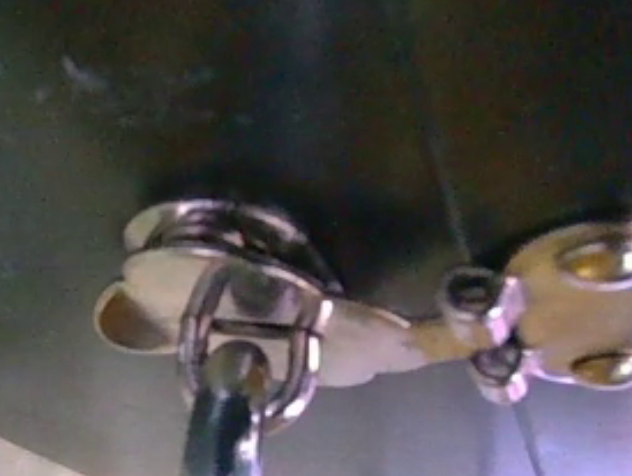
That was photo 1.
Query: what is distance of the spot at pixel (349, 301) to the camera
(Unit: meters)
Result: approx. 0.07 m
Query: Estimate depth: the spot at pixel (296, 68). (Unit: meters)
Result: approx. 0.05 m
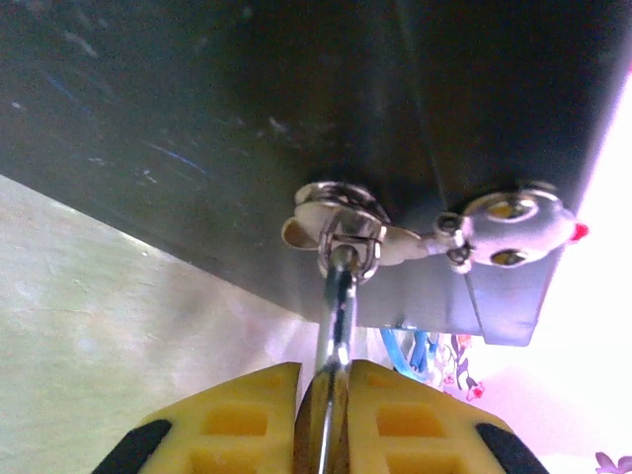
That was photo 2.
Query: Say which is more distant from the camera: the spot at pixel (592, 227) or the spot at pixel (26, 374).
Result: the spot at pixel (592, 227)
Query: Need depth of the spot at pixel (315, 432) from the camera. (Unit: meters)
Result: approx. 0.06 m
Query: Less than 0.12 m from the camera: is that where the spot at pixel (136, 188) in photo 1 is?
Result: yes
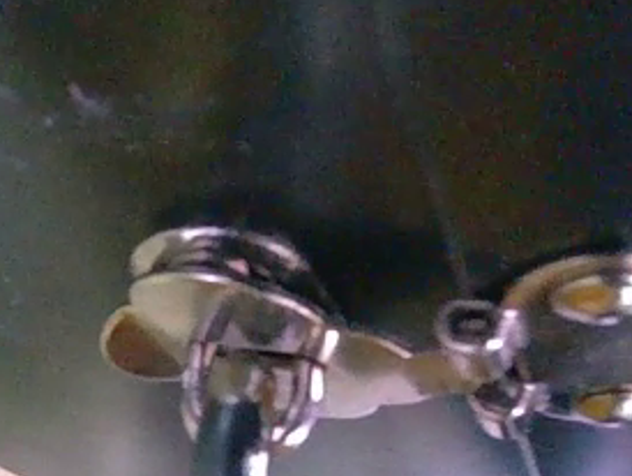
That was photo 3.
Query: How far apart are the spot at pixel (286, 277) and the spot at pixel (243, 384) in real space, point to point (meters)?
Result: approx. 0.01 m
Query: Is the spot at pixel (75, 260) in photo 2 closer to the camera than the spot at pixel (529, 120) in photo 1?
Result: no
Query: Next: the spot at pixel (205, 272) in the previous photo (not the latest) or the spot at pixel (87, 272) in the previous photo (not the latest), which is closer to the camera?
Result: the spot at pixel (87, 272) in the previous photo (not the latest)
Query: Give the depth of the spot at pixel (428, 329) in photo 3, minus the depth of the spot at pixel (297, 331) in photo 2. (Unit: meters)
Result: -0.09 m
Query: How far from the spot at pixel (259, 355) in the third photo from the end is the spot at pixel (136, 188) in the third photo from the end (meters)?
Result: approx. 0.02 m
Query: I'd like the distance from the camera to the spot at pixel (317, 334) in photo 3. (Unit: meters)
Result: approx. 0.07 m
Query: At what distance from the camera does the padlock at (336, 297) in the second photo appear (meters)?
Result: approx. 0.07 m
